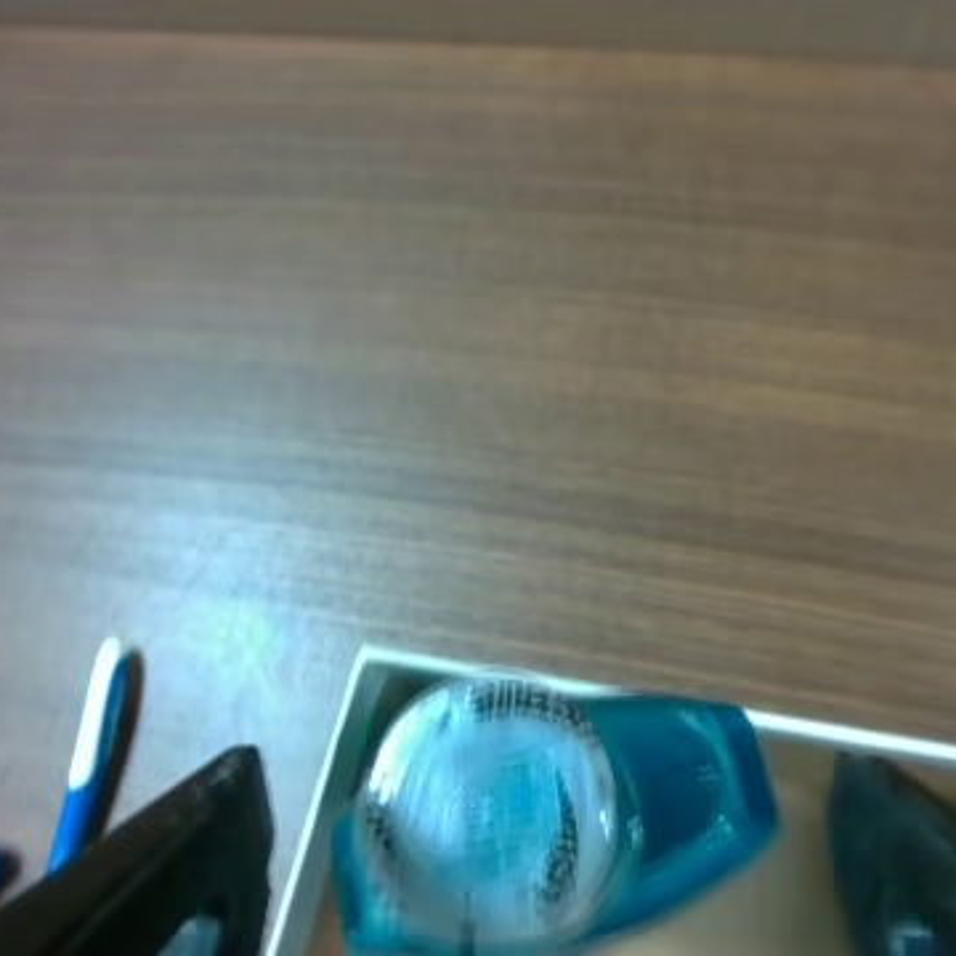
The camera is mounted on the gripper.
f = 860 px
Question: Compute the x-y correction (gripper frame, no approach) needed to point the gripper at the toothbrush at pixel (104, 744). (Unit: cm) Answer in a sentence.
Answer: The sideways and vertical offset from the gripper's axis to the toothbrush at pixel (104, 744) is 15.8 centimetres left and 13.1 centimetres down.

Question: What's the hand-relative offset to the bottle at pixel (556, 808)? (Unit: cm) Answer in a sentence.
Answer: For the tool tip to get to the bottle at pixel (556, 808), move it 0.1 centimetres left, 0.6 centimetres down and 0.3 centimetres forward.

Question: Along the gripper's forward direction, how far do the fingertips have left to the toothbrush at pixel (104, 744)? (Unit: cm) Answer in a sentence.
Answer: The remaining forward travel before the fingers are even with the toothbrush at pixel (104, 744) is 15.1 centimetres.

